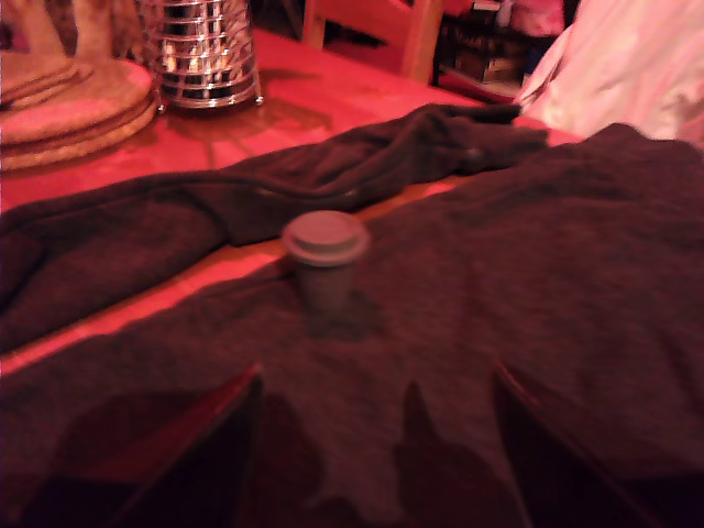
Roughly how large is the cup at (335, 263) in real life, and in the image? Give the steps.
Actual size ≈ 4.2 cm
Edge pixels: (316, 211), (348, 299)
Apparent size = √((348 - 316)² + (299 - 211)²) = 94 px
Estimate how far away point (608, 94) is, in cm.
50.0
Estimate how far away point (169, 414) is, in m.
0.181
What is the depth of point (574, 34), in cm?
51.3
